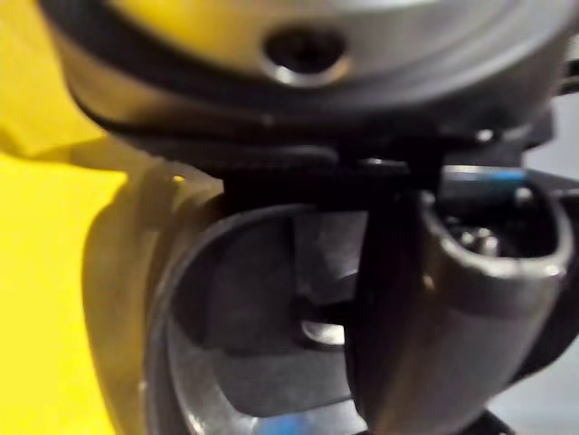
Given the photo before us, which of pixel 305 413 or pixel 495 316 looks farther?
pixel 305 413

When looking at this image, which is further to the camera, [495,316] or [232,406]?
[232,406]

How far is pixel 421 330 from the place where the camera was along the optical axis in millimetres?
51

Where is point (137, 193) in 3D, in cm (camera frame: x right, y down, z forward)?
(-6.8, -1.6, 11.1)

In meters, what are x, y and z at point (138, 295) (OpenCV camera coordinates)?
(-0.067, 0.026, 0.111)

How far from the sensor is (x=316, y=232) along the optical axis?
7.9 centimetres

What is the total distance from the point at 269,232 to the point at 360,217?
0.089 feet

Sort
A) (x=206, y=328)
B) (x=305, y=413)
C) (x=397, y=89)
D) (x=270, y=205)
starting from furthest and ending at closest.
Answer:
(x=305, y=413), (x=206, y=328), (x=270, y=205), (x=397, y=89)

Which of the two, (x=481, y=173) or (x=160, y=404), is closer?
(x=481, y=173)

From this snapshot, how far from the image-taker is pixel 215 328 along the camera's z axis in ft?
0.305

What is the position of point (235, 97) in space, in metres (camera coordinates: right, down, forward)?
(-0.011, -0.023, 0.045)

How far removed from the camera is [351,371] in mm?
83

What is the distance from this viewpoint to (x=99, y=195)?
10.3 cm

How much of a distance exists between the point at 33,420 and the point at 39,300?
38 mm

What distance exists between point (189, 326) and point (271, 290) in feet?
0.097

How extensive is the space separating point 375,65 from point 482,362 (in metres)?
0.058

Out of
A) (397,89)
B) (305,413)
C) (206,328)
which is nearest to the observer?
(397,89)

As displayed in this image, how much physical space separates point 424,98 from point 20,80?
12.2 centimetres

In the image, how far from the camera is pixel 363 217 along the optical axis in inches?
3.10

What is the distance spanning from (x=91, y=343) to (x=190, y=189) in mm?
71

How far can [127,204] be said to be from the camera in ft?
0.354

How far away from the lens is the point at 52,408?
0.088 metres

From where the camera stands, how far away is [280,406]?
11.4 cm
